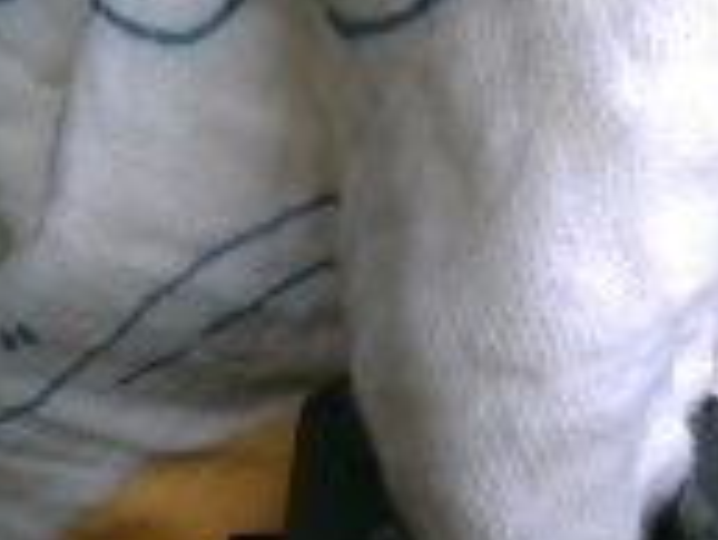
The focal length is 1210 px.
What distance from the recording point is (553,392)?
7.7cm

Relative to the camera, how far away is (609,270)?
3.02 inches

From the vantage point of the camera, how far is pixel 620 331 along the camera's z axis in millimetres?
77

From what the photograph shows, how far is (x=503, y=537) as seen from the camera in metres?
0.077

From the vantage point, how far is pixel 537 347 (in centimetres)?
7.6

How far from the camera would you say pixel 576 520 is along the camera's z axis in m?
0.078
